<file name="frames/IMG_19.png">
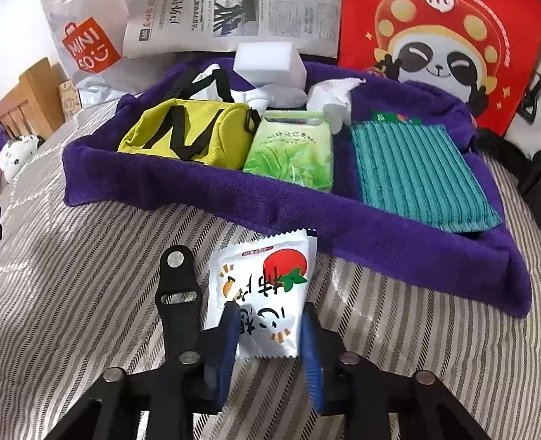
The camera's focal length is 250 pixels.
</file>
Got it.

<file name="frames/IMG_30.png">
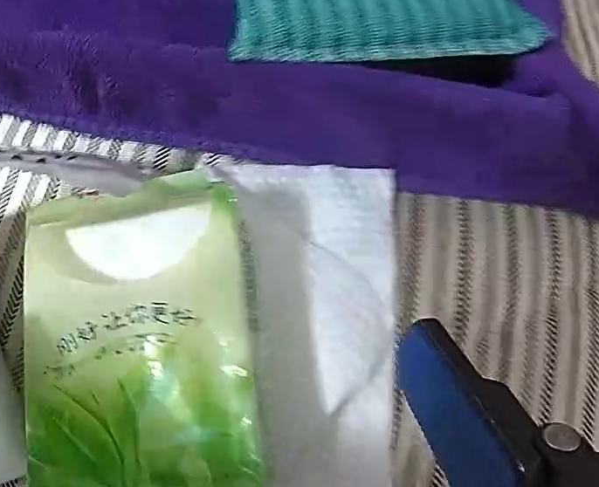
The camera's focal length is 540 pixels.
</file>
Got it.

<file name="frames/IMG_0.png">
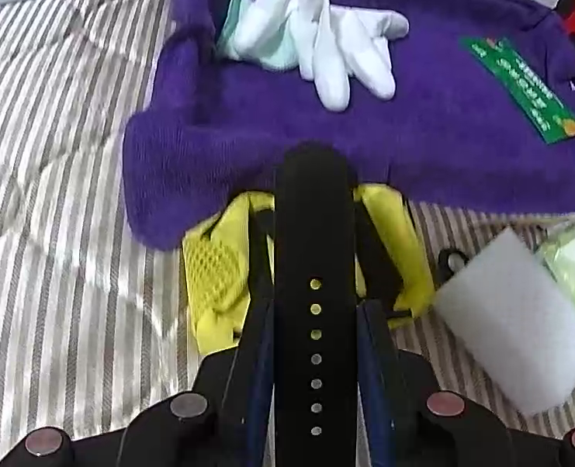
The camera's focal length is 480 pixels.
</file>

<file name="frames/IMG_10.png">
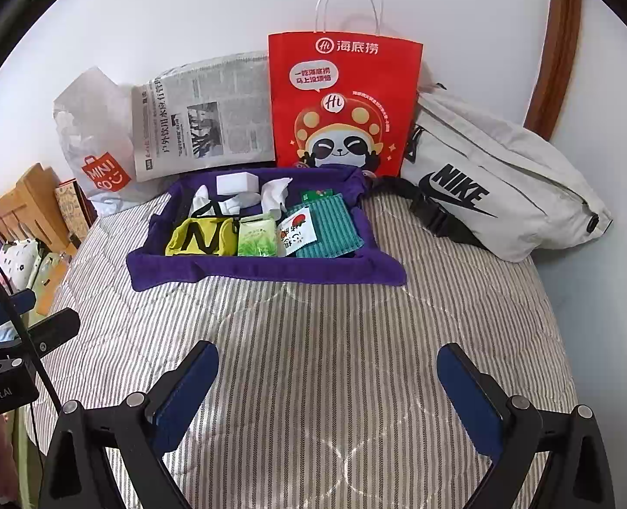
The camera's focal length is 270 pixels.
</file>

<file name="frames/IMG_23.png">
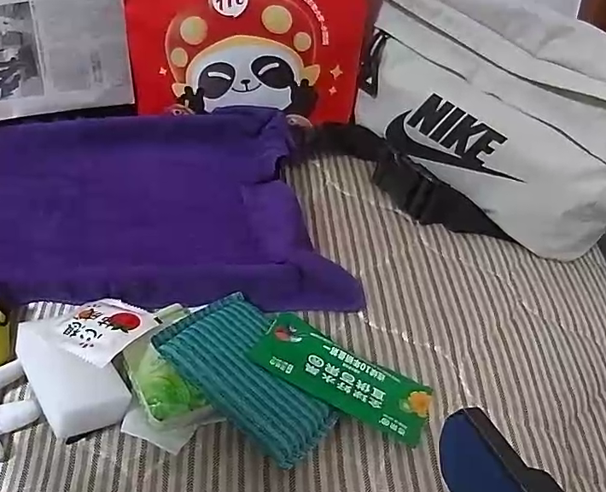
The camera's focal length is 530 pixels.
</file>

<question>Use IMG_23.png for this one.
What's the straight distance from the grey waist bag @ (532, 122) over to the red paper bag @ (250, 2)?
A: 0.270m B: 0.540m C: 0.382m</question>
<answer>A: 0.270m</answer>
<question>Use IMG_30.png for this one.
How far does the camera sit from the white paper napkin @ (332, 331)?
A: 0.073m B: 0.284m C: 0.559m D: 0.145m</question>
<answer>D: 0.145m</answer>
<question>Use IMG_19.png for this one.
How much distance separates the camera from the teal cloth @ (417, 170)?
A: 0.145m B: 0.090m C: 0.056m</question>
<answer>A: 0.145m</answer>
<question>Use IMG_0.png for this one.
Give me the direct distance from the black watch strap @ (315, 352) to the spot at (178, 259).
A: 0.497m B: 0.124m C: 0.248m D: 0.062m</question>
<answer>B: 0.124m</answer>
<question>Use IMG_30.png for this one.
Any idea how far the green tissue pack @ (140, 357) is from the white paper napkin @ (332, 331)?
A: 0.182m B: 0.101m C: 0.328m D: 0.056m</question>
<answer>D: 0.056m</answer>
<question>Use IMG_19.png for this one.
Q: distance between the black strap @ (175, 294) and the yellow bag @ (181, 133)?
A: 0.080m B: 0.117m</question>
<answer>B: 0.117m</answer>
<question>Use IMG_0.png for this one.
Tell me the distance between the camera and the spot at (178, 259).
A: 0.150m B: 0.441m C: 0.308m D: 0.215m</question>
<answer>D: 0.215m</answer>
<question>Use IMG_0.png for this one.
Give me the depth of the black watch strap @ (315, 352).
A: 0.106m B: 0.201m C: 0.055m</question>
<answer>A: 0.106m</answer>
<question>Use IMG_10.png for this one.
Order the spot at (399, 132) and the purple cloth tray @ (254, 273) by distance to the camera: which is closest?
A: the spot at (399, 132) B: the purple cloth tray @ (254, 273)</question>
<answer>B: the purple cloth tray @ (254, 273)</answer>
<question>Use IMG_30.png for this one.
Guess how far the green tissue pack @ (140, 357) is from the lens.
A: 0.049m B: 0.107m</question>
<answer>B: 0.107m</answer>
